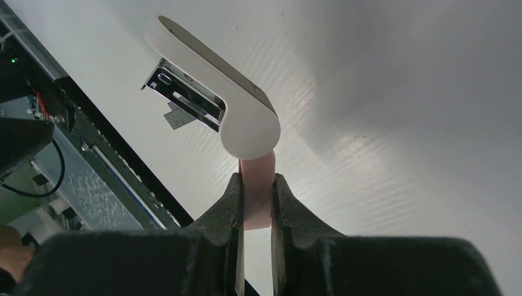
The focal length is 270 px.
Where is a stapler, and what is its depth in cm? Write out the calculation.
Location: (252, 129)
Edge pixels: (162, 58), (276, 142)
Apparent span = sqrt((276 - 162)^2 + (142 - 58)^2) = 142 px
True span ≈ 6.1 cm
Distance from the camera = focal length * true span / apparent span = 270 * 6.1 / 142 = 11.6 cm
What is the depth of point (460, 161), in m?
0.126
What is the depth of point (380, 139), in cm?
14.3
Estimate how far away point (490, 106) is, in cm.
10.9
